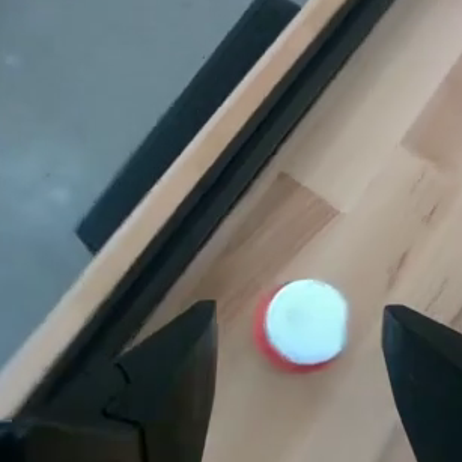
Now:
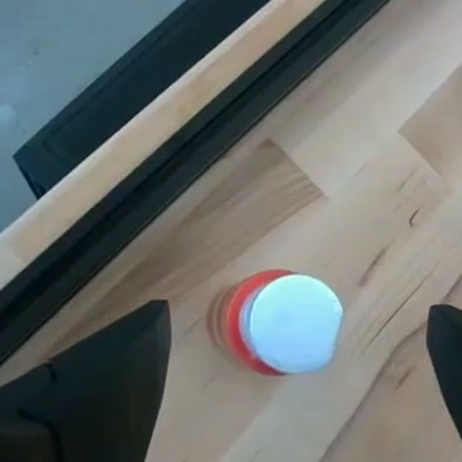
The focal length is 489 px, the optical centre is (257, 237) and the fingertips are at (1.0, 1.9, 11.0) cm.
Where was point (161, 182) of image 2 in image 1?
[194, 225]
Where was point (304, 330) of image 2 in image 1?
[317, 327]
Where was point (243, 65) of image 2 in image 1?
[248, 112]
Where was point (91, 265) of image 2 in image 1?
[145, 304]
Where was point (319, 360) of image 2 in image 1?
[330, 353]
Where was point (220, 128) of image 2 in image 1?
[236, 171]
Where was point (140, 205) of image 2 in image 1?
[179, 246]
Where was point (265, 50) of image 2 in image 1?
[266, 95]
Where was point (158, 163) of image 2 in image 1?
[188, 209]
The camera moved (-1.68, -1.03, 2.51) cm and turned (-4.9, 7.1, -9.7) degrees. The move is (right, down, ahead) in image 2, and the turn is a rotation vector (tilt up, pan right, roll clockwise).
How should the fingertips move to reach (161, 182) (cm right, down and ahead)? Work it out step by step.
Same point in image 1: (194, 225)
Lens distortion: small
Corrected for the turn = (194, 225) rotated by (4.9, -7.1, 9.7) degrees = (137, 166)
Shift in x = 137 - 161 = -24 px
Pixels from centre = 137 - 257 = -120 px
Depth = (focal length · move right - pixels from centre · move ahead) / shift = (489 · (-1.68) - (-120) · 2.51) / (-24) = (-821.52 - (-301.2)) / (-24) = -520.32 / (-24) = 21.7 cm
Right of the camera = (x - centre x) · depth / focal length = (161 - 257) · 21.7 / 489 = -4.3 cm
Down from the camera = (y - centre y) · depth / focal length = (182 - 237) · 21.7 / 489 = -2.4 cm
Offset = (right, down, depth) - fingertips = (-4.3, -2.4, 21.7) - (1.0, 1.9, 11.0) = (-5.3, -4.3, 10.7) cm
Between the fingers? no
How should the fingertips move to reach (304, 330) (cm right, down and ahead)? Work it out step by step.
Same point in image 1: (317, 327)
Lens distortion: small
Corrected for the turn = (317, 327) rotated by (4.9, -7.1, 9.7) degrees = (244, 288)
Shift in x = 244 - 304 = -60 px
Pixels from centre = 244 - 257 = -13 px
Depth = (focal length · move right - pixels from centre · move ahead) / shift = (489 · (-1.68) - (-13) · 2.51) / (-60) = (-821.52 - (-32.63)) / (-60) = -788.89 / (-60) = 13.1 cm
Right of the camera = (x - centre x) · depth / focal length = (304 - 257) · 13.1 / 489 = 1.3 cm
Down from the camera = (y - centre y) · depth / focal length = (330 - 237) · 13.1 / 489 = 2.5 cm
Offset = (right, down, depth) - fingertips = (1.3, 2.5, 13.1) - (1.0, 1.9, 11.0) = (0.3, 0.6, 2.1) cm
Between the fingers? no
